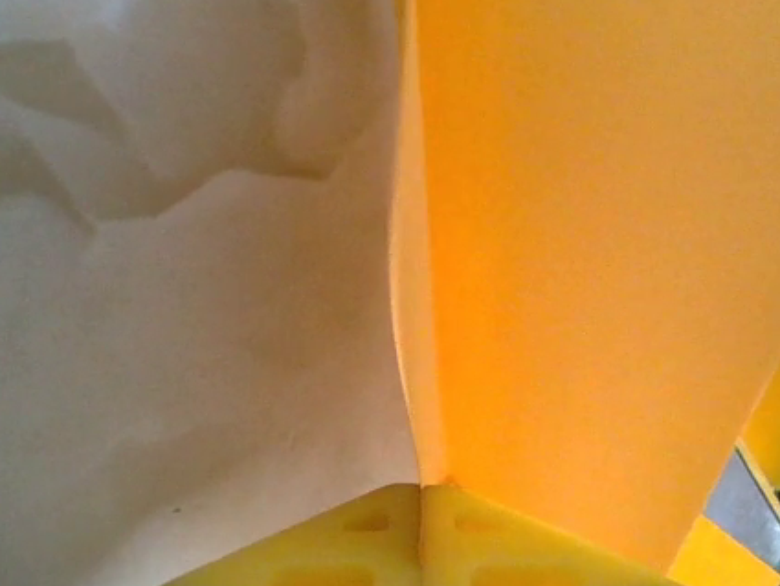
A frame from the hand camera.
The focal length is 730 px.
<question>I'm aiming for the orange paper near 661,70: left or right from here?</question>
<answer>Right</answer>
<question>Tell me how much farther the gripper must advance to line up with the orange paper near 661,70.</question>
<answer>3.4 cm</answer>
